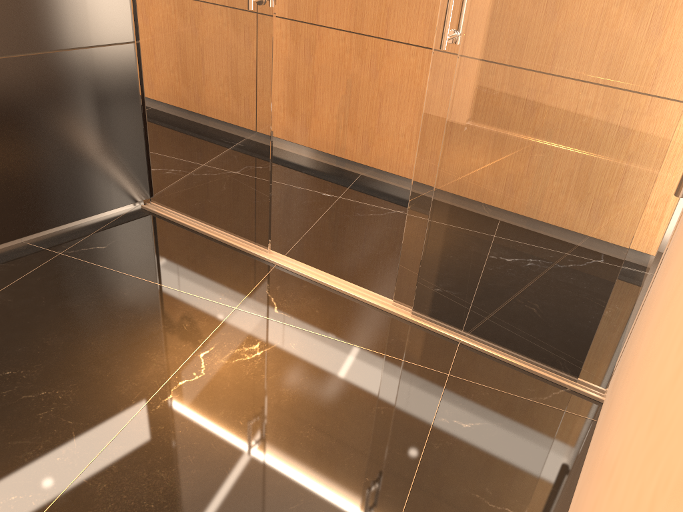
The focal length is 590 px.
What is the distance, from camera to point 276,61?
4056 millimetres

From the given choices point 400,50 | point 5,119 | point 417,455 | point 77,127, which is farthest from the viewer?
point 400,50

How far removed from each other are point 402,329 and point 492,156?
90cm

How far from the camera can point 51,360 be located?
91.8 inches

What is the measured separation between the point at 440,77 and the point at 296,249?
132 cm

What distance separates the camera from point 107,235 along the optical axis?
3.16 m

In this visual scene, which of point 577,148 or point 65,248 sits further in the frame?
point 65,248

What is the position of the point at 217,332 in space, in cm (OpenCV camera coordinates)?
(-54, 33, 256)

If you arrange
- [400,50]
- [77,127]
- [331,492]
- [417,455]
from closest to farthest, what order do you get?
[331,492] → [417,455] → [77,127] → [400,50]

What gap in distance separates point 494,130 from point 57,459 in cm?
189

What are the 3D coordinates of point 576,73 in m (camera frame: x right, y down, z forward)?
(0.77, -0.60, 1.95)

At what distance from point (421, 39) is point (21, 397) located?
2.74m

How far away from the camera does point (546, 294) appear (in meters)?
2.33

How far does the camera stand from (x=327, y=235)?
337 centimetres

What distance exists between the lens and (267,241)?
308 cm

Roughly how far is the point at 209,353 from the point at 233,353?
95 millimetres

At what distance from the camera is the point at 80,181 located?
10.1 feet

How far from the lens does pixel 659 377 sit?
1.00 metres

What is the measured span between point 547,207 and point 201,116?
174 cm

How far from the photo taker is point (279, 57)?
13.2 feet

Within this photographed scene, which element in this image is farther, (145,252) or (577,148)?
(145,252)

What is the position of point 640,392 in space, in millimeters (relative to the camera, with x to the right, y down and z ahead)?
(607, 277, 1200)
